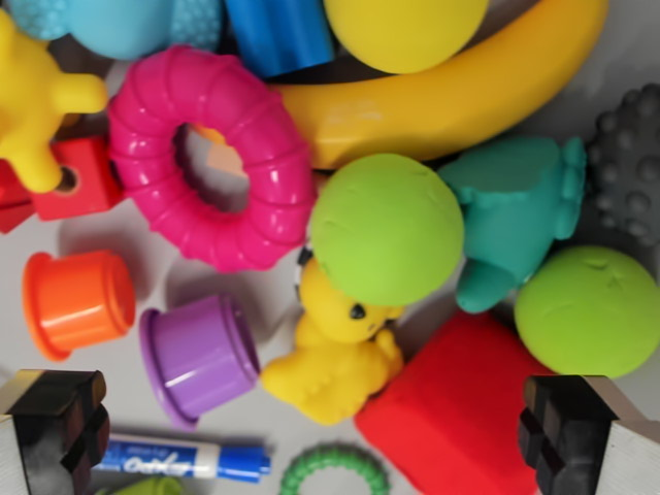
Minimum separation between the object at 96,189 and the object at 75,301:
17 mm
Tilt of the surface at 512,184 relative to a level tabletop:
65°
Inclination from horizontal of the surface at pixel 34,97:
55°
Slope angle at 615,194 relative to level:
63°
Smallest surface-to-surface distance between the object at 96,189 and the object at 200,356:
48 mm
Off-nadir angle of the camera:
17°
